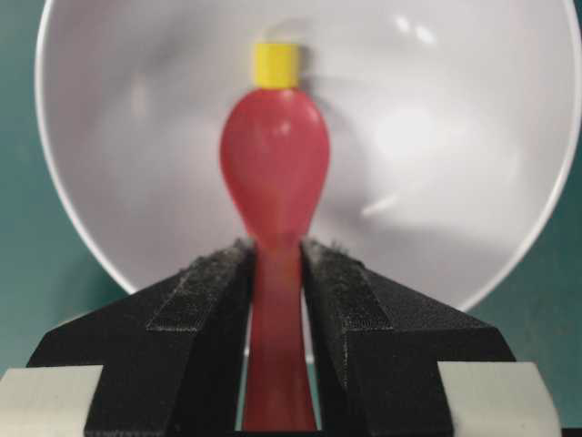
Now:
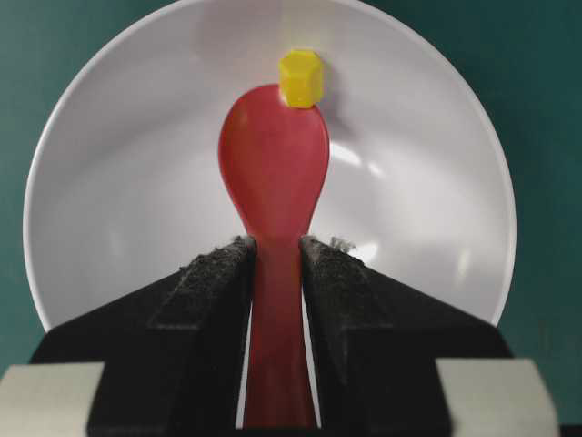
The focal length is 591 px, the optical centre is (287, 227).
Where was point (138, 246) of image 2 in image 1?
[148, 128]
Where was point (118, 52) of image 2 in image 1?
out of view
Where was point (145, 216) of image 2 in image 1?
[154, 95]
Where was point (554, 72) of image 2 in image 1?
out of view
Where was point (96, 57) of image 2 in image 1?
out of view
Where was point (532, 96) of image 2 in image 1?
out of view
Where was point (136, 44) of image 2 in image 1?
out of view
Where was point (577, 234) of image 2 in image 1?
out of view
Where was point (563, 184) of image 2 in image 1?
out of view
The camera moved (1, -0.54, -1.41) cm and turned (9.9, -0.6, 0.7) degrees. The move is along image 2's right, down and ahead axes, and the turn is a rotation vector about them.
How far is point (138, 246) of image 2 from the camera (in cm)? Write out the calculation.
In image 1: (148, 128)
Lens distortion: small
Without the rotation = (148, 128) rotated by (-9.9, 0.6, -0.7) degrees = (156, 233)
Disparity in x = 156 - 138 = 18 px
Pixels from centre = 156 - 287 = -131 px
Depth = (focal length * move right - pixels from centre * move ahead) / disparity = (591 * 1 - (-131) * (-1.41)) / 18 = (591 - 184.71) / 18 = 406.29 / 18 = 22.6 cm
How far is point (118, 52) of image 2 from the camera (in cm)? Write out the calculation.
In image 1: out of view, so can't triangulate
Depth by eye ~ 19.4 cm
